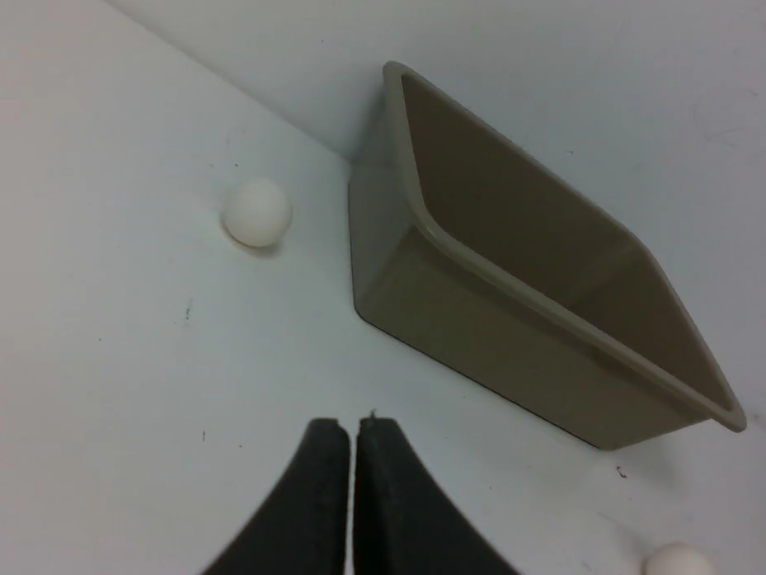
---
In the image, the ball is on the left.
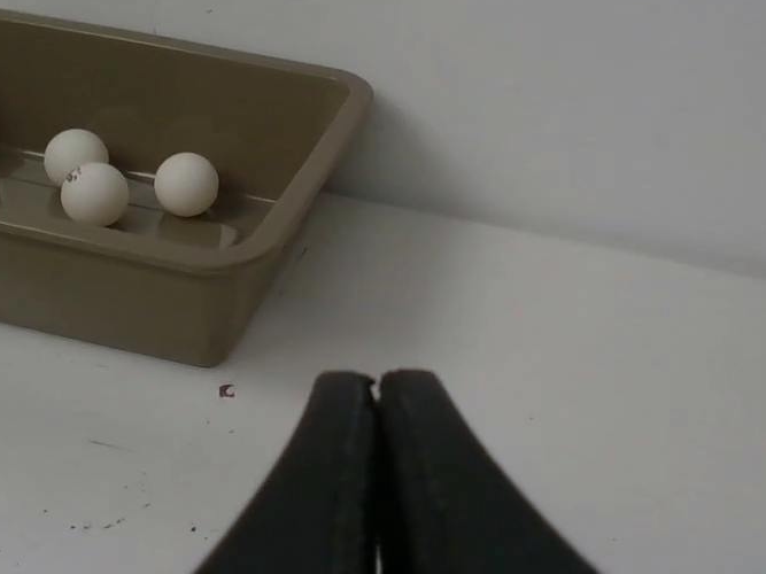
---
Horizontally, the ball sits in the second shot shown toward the left.
